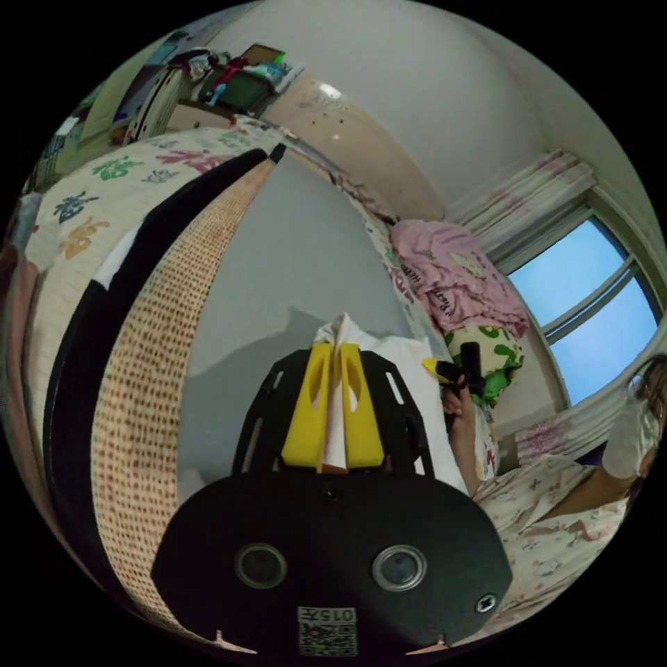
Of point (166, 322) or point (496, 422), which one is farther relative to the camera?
point (496, 422)

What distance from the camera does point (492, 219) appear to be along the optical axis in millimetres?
1450

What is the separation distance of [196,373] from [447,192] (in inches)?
122.67

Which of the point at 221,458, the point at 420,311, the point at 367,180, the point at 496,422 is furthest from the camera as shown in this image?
the point at 367,180

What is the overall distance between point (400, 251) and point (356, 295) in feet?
3.04

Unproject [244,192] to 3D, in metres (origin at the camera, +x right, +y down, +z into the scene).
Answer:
(-0.227, -0.371, 0.374)

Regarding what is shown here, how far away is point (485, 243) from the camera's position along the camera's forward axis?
4.895 ft

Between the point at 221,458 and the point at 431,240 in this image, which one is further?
the point at 431,240

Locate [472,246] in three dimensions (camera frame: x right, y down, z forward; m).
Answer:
(1.115, -0.759, 1.255)

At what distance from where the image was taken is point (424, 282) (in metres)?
0.94

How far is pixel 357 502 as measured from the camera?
0.04 meters

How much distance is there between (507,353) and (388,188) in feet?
7.08

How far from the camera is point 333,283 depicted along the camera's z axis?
42.4cm

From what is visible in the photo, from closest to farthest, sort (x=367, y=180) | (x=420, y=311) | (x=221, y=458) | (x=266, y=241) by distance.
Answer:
(x=221, y=458) < (x=266, y=241) < (x=420, y=311) < (x=367, y=180)

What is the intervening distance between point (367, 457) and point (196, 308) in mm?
238

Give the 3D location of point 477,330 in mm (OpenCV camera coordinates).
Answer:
(787, -54, 913)

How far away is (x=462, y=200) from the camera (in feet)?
6.21

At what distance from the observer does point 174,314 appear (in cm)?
17.5

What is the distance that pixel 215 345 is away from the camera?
195 mm

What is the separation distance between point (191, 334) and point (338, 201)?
42.38 inches

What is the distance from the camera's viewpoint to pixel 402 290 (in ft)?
2.63

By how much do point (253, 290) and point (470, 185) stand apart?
3.11m

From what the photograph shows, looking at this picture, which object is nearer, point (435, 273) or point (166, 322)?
point (166, 322)
